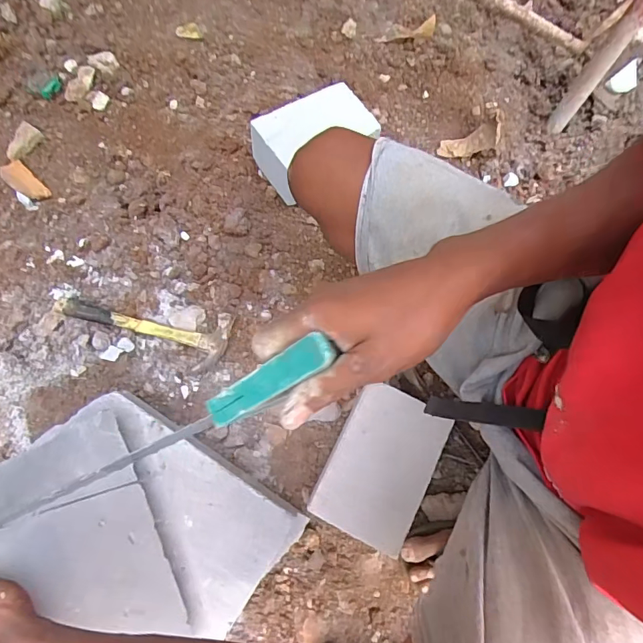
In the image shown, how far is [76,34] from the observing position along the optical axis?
1.07 metres

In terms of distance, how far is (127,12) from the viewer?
107.4cm

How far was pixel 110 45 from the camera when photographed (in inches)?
40.94

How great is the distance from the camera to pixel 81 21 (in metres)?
1.06

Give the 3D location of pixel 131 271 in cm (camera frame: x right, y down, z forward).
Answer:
(-32.8, -8.6, 78.7)

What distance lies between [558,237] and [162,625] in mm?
521

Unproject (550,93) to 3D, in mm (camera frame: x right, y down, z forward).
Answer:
(585, -583, 1165)

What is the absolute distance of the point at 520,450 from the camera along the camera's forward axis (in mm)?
432

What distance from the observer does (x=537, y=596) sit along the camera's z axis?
36.2 centimetres

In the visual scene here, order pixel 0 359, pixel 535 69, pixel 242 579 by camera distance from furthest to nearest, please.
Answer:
pixel 535 69 → pixel 0 359 → pixel 242 579

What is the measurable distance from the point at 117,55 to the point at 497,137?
880 millimetres

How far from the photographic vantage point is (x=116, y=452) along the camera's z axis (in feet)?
1.75

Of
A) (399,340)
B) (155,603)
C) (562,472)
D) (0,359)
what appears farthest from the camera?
(0,359)

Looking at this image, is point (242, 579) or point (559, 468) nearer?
point (559, 468)

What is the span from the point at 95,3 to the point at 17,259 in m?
0.69

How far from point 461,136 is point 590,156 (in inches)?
11.54

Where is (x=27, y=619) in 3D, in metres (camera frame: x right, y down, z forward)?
(-0.204, 0.207, 0.316)

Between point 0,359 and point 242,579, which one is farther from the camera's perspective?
point 0,359

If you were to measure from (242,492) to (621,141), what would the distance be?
1.12 meters

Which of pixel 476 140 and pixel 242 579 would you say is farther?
pixel 476 140

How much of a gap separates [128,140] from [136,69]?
0.598 ft

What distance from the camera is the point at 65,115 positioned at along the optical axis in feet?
3.37

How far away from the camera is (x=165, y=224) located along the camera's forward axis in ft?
2.58
